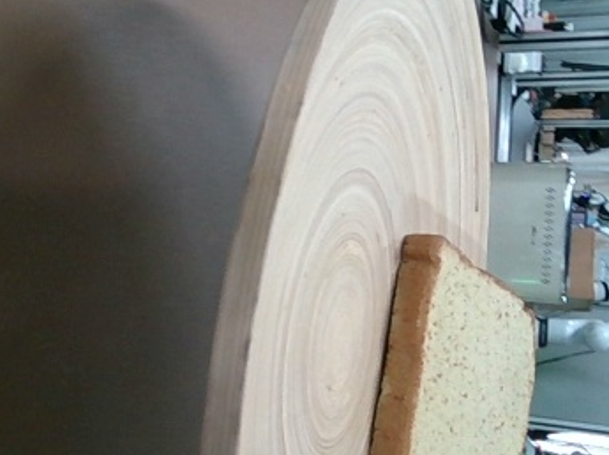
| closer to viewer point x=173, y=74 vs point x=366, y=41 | point x=366, y=41 |
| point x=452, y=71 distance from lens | 11.3 inches |
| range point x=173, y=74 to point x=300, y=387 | 6.0 inches |
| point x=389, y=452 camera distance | 10.5 inches |
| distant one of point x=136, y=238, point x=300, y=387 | point x=136, y=238 |
